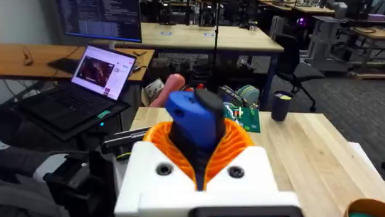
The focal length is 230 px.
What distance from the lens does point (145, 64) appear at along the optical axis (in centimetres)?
176.6

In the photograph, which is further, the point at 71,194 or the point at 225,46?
the point at 225,46

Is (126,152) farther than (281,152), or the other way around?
(281,152)

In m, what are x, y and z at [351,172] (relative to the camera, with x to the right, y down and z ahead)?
(0.468, 0.189, 0.655)

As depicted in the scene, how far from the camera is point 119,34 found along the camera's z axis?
161.2cm

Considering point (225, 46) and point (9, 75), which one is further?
point (225, 46)

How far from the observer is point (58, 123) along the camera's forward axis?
34.00 inches

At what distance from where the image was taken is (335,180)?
0.628m

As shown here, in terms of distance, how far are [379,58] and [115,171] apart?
478.9 cm

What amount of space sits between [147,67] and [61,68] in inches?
23.65

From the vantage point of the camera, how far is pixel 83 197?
0.334 meters

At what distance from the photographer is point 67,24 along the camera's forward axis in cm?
170.0

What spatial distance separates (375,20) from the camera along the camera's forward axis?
2949 millimetres

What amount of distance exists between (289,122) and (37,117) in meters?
1.001

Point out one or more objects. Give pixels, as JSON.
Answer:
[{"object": "blue handle", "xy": [193, 121]}]

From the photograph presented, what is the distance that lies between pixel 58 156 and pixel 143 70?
132.3cm

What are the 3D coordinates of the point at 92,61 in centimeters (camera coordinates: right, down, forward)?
(-48.9, -22.9, 111.3)

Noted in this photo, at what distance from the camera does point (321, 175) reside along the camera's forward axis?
64.0cm
